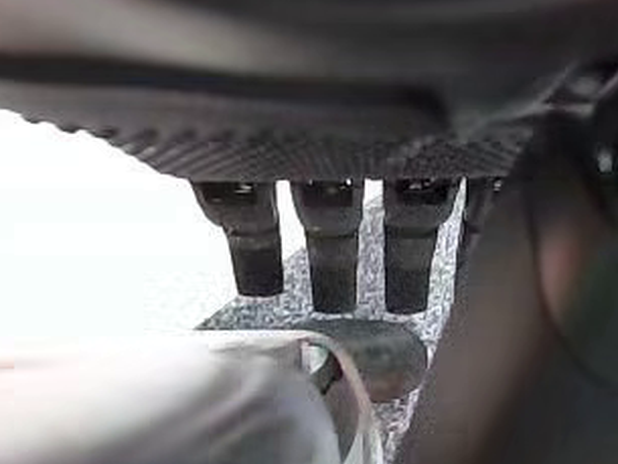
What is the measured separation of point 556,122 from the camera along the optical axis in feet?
0.206

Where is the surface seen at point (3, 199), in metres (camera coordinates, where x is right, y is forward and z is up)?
(-0.250, 0.538, 0.023)

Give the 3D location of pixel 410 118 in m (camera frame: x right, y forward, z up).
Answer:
(0.011, 0.067, 0.012)

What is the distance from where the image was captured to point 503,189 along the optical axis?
0.068m

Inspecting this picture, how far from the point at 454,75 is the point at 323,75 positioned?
0.041 feet

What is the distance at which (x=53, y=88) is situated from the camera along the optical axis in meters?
0.068

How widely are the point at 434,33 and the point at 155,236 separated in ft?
1.629

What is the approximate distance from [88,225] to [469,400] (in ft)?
1.674

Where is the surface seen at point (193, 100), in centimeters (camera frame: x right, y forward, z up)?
(-1.2, 6.7, 1.3)

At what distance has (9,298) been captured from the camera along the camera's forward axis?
1.747ft

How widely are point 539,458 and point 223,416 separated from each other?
2.91 inches

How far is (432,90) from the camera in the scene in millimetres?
62

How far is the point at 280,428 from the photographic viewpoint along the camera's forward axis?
5.07 inches

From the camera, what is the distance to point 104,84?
2.60 inches

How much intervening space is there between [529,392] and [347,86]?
0.037m

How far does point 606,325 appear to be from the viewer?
5.6cm

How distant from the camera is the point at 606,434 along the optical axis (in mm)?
59

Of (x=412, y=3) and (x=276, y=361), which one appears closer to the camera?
(x=412, y=3)

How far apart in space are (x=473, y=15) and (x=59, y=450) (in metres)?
0.089

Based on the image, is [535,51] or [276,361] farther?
[276,361]
